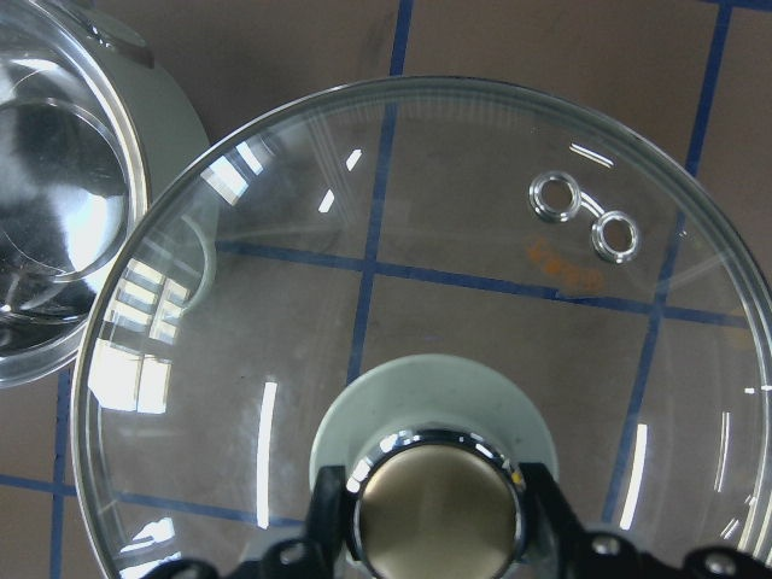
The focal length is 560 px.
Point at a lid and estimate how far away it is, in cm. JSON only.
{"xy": [74, 199], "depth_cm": 41.0}
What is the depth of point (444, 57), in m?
0.42
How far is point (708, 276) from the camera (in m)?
0.20
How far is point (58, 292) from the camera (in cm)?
40.9
